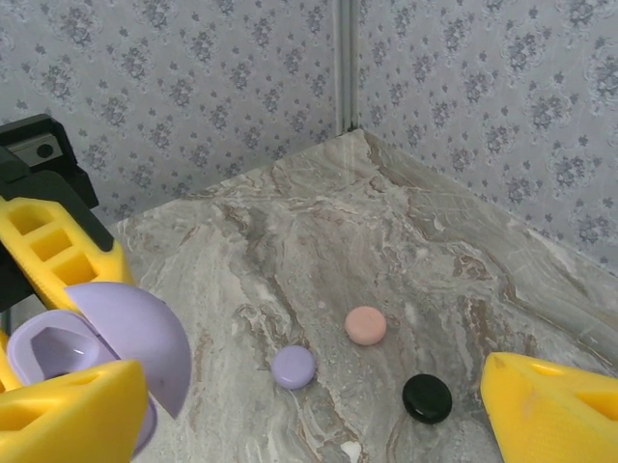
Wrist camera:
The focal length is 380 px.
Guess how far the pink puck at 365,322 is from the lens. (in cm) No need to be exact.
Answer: approximately 45 cm
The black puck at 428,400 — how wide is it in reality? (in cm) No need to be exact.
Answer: approximately 5 cm
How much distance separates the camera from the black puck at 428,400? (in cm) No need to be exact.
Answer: approximately 38 cm
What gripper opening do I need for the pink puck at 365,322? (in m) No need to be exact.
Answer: approximately 0.05 m
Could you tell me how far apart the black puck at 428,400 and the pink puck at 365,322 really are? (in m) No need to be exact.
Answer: approximately 0.11 m
